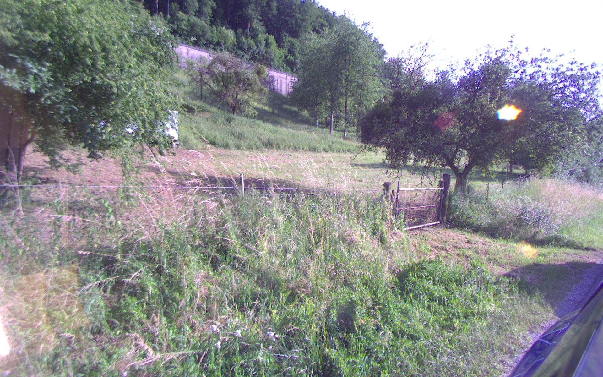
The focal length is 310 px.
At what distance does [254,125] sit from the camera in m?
32.8

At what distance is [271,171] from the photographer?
62.1 feet

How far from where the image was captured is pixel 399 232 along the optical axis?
713 cm

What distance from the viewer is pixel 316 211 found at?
231 inches

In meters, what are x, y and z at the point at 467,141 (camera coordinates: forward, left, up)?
(12.17, -6.65, 1.63)

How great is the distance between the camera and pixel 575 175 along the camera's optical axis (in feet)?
90.7

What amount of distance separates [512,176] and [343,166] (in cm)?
1450

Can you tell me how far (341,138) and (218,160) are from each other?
92.5ft

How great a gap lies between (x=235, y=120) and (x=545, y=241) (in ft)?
89.9

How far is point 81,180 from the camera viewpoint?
9.25 m

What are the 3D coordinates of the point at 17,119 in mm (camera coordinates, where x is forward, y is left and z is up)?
(6376, 5720, 1287)

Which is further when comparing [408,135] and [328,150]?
[328,150]

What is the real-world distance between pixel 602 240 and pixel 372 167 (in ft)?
60.9

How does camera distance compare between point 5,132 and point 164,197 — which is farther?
point 164,197

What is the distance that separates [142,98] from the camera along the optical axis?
544cm

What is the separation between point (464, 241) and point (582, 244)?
3.26 m

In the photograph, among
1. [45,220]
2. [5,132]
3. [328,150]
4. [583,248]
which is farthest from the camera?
[328,150]

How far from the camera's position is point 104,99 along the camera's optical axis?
655cm

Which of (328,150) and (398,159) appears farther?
(328,150)

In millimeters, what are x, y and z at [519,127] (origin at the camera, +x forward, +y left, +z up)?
(10995, -7818, 1940)

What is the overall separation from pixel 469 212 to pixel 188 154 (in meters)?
16.4

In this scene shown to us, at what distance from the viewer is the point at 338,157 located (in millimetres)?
29985

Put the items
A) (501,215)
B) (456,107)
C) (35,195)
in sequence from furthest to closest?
(456,107)
(501,215)
(35,195)
